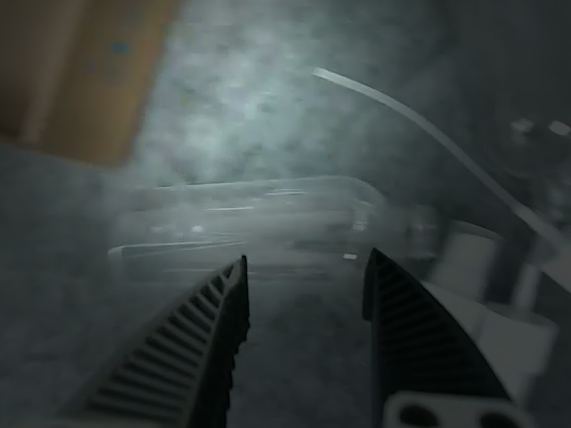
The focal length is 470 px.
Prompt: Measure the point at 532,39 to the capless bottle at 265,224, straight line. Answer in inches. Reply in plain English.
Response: Looks like 4.8in.

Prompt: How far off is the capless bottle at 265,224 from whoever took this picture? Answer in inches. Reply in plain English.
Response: 7.5in.

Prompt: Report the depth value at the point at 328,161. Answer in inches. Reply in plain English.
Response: The point at 328,161 sits about 7.3in away.

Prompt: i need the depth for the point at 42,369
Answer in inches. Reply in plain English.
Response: Roughly 8.6in.

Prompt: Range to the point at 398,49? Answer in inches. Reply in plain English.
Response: I'd say 7.1in.

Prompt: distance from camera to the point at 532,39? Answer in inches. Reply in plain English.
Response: It's 6.7in away.

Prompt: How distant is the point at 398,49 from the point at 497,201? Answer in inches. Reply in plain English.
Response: I'd say 2.7in.

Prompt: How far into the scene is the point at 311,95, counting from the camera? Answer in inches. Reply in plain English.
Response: That's 7.3in.

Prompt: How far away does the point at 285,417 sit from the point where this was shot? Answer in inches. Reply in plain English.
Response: About 7.7in from the camera.

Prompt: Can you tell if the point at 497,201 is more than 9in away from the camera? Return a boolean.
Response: False

